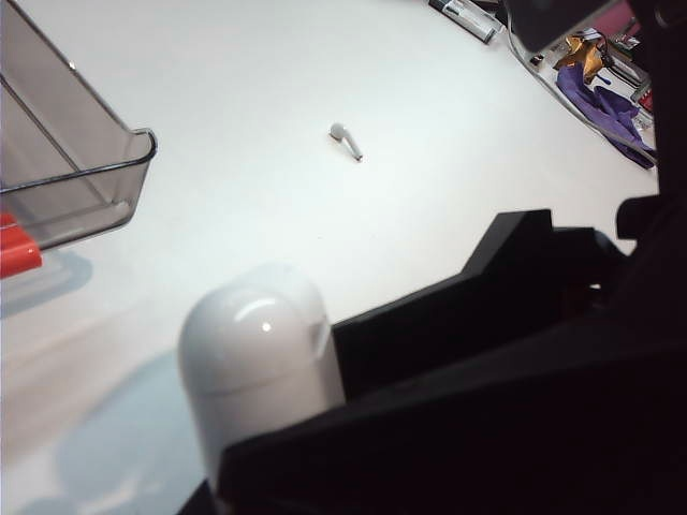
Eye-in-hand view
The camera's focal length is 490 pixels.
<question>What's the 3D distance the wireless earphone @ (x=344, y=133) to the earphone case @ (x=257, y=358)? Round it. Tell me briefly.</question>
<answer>approx 42 centimeters</answer>
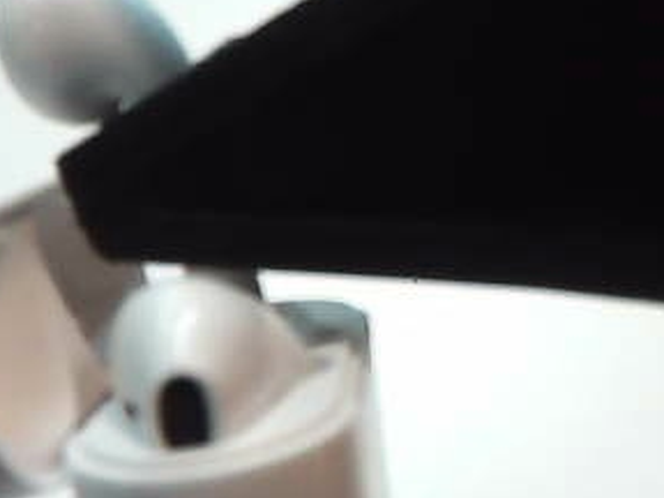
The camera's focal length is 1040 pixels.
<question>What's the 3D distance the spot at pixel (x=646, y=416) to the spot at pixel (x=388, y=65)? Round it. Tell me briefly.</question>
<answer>approx 27 centimeters</answer>
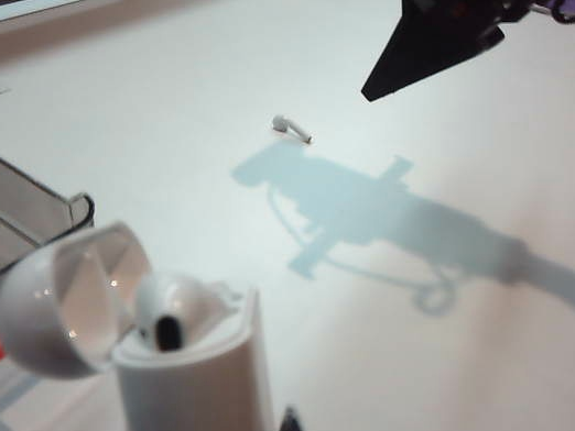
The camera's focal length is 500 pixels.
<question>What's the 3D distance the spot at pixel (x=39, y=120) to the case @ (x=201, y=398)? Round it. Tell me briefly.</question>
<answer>approx 44 centimeters</answer>
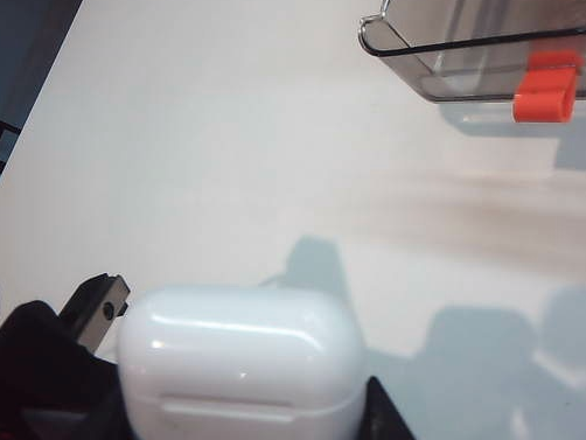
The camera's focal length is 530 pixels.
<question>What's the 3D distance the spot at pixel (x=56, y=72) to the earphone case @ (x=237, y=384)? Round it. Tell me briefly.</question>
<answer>approx 70 centimeters</answer>
